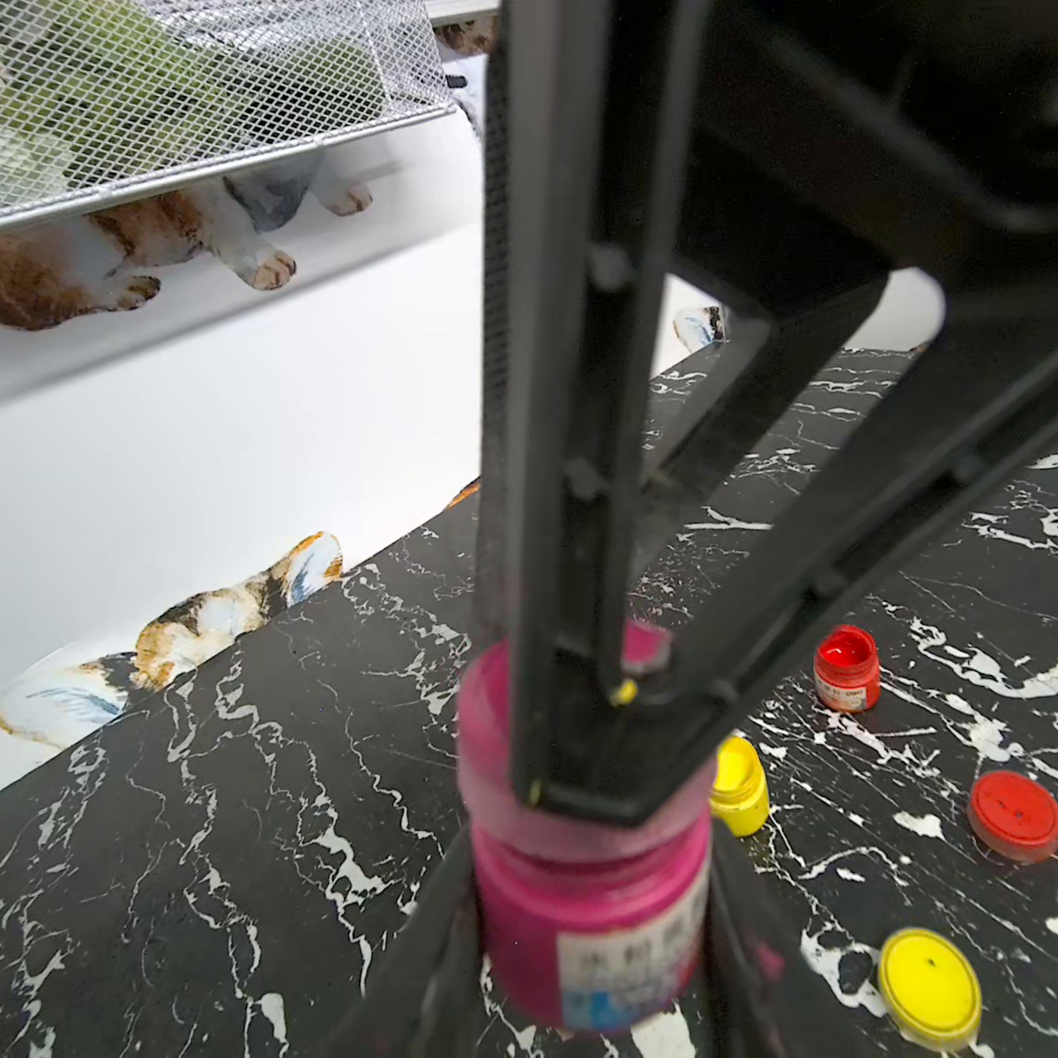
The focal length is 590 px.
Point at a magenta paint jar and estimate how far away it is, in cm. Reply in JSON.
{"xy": [595, 906], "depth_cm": 7.0}
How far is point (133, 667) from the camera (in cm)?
52.6
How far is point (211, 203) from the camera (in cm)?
49.6
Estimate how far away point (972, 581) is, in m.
0.377
